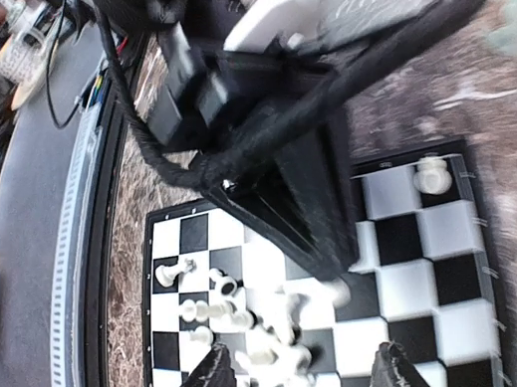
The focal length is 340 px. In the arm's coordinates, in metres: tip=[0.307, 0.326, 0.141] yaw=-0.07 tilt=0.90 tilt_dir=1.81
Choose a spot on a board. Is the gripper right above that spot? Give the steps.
Board: at (425, 286)
Going straight down, the gripper lands at: (369, 340)
Offset right in the image ≈ 0.036 m
Offset up in the image ≈ 0.032 m
Image right, in the arm's axes = (cos(yaw), sin(yaw)) = (cos(-0.07), sin(-0.07)) = (0.998, -0.070)
Image up, in the arm's axes = (-sin(yaw), cos(yaw)) = (0.070, 0.998)
Move = offset right × image right + offset up × image up = 0.036 × (0.998, -0.070) + 0.032 × (0.070, 0.998) = (0.038, 0.029) m
Goal = tip + move = (0.307, 0.326) + (0.038, 0.029) = (0.345, 0.355) m
Distance to move = √(0.038² + 0.029²) = 0.048 m
Lined up (within 0.02 m)? 0.048 ≥ 0.02, so no
